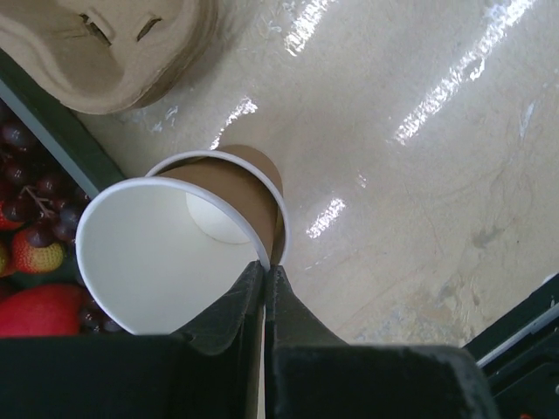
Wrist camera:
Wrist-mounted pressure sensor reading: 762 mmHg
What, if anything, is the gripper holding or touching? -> The gripper is holding a paper cup by its rim.
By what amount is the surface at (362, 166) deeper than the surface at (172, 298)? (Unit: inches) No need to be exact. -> about 3 in
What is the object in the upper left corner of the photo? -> A moulded cardboard-like carrier
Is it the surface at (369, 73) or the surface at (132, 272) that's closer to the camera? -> the surface at (132, 272)
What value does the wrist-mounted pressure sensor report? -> 762 mmHg
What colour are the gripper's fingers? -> Black
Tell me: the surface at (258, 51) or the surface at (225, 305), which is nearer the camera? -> the surface at (225, 305)
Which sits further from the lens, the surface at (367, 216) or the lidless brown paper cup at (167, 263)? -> the surface at (367, 216)
